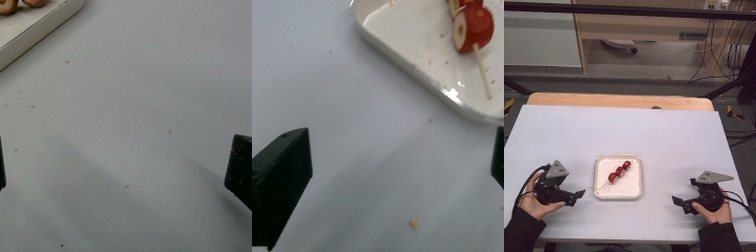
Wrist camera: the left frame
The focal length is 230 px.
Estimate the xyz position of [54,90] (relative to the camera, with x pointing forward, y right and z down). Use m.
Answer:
(0.149, -0.049, -0.024)

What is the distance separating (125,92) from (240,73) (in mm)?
70

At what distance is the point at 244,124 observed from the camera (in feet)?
0.424

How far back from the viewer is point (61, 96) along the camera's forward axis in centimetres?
14.6

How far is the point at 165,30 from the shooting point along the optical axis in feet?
0.585

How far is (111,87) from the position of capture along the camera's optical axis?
0.486ft

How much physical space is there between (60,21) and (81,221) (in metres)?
0.157

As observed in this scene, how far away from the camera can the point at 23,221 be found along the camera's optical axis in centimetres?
10.3

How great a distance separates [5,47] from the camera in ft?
0.493

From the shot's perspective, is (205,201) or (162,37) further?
(162,37)

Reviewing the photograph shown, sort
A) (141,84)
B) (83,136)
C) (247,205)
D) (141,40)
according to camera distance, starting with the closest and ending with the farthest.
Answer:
(247,205), (83,136), (141,84), (141,40)

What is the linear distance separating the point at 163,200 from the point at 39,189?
0.061m

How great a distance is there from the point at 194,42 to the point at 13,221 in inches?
6.31

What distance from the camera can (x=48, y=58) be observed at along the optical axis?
168 mm

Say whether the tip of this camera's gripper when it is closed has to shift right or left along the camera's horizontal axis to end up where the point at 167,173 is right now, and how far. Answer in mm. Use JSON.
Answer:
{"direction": "right", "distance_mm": 27}

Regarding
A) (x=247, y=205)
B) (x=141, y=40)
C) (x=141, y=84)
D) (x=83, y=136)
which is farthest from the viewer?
(x=141, y=40)

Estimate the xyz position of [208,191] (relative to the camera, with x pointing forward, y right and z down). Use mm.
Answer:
(110, 37, 30)

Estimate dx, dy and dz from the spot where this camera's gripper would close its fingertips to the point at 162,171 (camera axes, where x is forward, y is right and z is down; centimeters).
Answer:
(0.3, 2.5, 1.4)

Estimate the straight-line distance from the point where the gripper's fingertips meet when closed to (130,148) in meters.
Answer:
0.015

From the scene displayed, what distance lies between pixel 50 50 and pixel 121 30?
0.058m

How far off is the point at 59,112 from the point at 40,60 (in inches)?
2.22

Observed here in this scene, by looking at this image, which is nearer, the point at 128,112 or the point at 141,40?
the point at 128,112

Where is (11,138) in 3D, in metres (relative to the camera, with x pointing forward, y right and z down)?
(0.130, -0.070, 0.007)

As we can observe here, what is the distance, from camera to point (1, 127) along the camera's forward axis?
0.134 meters

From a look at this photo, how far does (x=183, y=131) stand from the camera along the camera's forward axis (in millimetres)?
128

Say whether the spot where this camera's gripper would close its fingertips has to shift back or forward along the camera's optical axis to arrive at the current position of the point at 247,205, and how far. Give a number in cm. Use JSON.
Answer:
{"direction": "back", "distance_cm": 2.8}

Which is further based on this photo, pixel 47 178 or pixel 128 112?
pixel 128 112
